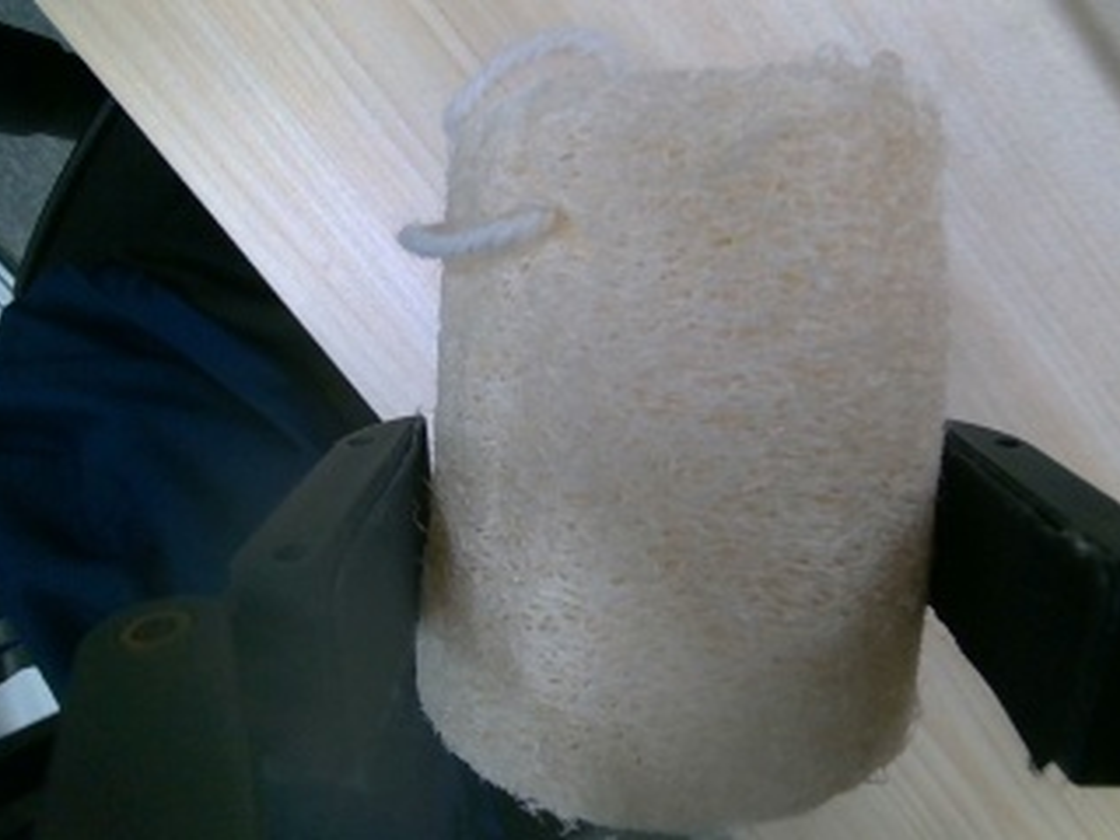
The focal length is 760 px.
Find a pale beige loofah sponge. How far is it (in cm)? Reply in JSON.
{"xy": [677, 404], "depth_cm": 7.1}
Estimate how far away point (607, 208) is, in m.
0.069
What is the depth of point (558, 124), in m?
0.069
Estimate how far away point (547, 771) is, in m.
0.078
